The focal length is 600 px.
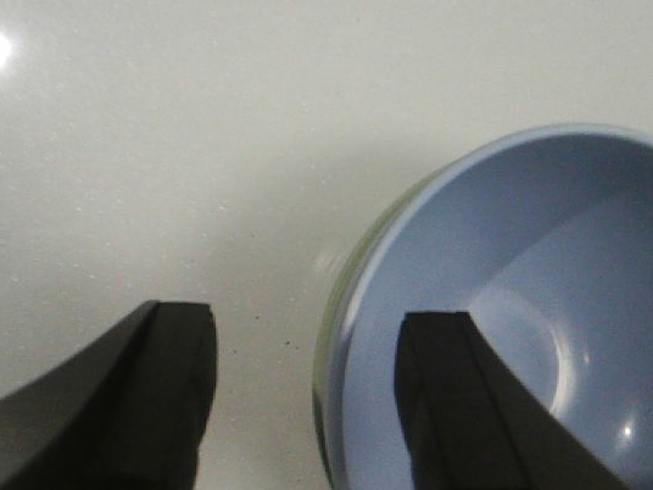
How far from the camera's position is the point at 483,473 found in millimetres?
78

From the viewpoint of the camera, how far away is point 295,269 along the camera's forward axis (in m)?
0.21

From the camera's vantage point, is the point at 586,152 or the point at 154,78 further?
the point at 154,78

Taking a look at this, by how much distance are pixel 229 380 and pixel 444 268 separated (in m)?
0.08

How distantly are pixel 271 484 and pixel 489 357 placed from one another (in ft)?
0.44

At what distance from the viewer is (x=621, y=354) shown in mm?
198

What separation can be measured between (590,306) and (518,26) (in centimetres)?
10.6

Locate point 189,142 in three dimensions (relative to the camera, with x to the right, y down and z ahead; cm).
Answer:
(-4.9, -3.7, 21.1)

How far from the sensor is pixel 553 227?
0.617 feet

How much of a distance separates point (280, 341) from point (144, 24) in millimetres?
123

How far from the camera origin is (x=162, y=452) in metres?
0.08

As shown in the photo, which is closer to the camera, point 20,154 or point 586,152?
point 586,152

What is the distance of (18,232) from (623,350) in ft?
0.67

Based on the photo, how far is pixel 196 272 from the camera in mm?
210

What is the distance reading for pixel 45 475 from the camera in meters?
0.07

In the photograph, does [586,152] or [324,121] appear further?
[324,121]

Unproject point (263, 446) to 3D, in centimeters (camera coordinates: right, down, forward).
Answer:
(-2.2, 6.9, 21.0)

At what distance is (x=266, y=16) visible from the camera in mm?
215

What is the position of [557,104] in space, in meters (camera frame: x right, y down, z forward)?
(0.087, -0.053, 0.225)

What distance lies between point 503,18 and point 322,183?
3.68 inches

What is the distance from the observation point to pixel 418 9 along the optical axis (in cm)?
22.1
